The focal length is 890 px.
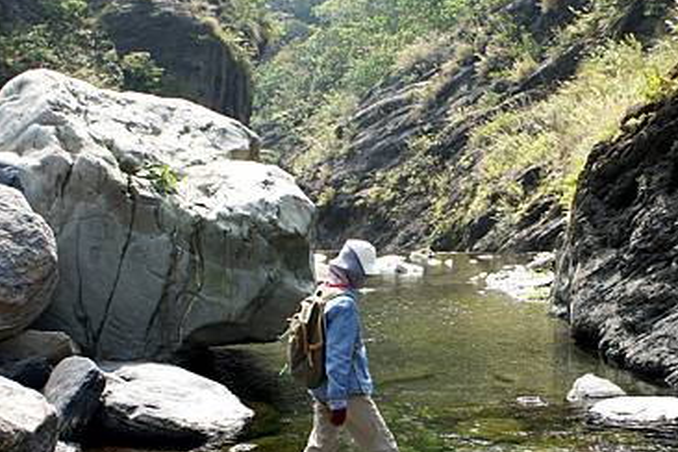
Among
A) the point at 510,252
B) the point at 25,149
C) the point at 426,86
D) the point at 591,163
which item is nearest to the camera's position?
the point at 25,149

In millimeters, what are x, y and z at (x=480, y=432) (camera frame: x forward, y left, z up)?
(9712, -1575, -2300)

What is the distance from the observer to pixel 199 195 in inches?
556

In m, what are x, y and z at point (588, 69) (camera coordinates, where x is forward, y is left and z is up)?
(38.01, -10.78, 6.78)

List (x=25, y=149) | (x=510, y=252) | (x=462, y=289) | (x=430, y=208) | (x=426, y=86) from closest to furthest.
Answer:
1. (x=25, y=149)
2. (x=462, y=289)
3. (x=510, y=252)
4. (x=430, y=208)
5. (x=426, y=86)

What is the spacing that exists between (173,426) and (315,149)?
52647mm

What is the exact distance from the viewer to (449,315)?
18.9 metres

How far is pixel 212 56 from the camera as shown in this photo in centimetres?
5372

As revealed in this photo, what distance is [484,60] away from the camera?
168 ft

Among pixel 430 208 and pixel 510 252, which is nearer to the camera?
pixel 510 252

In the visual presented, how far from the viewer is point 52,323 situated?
40.8 ft

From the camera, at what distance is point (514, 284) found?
23819 millimetres

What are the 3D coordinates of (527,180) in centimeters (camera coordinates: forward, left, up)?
(3601, -770, 187)

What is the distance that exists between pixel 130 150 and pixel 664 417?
8.64m

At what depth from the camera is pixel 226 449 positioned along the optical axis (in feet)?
31.1

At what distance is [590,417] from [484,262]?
22.6 metres

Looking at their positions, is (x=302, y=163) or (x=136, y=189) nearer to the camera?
(x=136, y=189)

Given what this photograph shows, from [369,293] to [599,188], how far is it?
9.94 m

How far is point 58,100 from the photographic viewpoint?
1371 cm

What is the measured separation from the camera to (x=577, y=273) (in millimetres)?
15132

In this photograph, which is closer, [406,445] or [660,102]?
[406,445]

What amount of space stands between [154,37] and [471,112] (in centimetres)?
1855

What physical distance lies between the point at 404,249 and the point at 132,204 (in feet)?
104
